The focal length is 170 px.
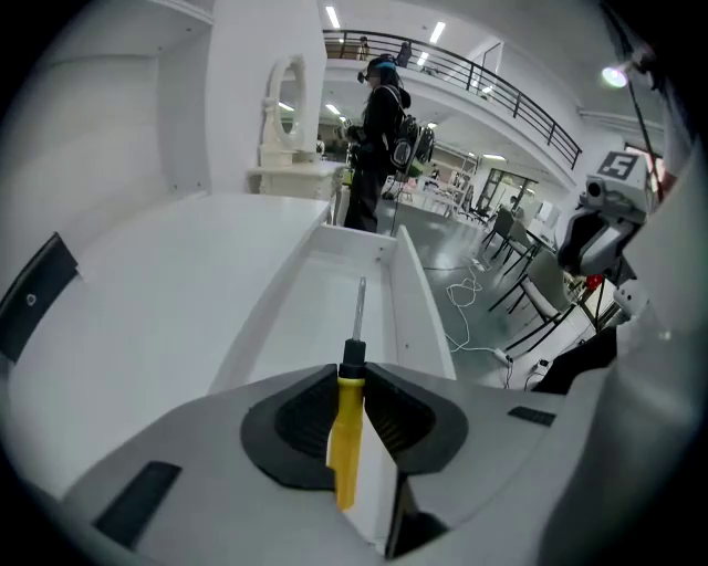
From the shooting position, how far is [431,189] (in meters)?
3.860

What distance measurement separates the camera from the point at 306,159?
1.225 metres

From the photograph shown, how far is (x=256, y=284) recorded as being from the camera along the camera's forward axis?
163 mm

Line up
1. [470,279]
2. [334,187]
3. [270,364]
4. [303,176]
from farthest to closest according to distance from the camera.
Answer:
[470,279], [334,187], [303,176], [270,364]

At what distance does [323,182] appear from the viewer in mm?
870

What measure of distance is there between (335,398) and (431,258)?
2100mm

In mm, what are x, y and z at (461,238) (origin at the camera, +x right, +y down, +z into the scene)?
(1974, -815, 2697)

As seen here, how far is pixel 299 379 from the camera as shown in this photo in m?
0.074

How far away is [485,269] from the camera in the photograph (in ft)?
6.481

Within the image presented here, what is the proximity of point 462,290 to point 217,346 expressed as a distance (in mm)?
1893

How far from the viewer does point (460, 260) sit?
2029 mm

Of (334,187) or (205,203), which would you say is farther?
(334,187)

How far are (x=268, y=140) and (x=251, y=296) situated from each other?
119.9 centimetres

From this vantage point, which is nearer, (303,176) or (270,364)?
(270,364)

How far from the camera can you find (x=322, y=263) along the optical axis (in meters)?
0.422

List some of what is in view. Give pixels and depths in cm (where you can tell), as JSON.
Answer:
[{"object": "screwdriver", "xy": [347, 428], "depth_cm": 9.7}, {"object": "person", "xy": [376, 143]}]

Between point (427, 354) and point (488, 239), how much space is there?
12.530 feet

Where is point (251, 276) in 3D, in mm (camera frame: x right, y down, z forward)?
(-114, -6, 170)
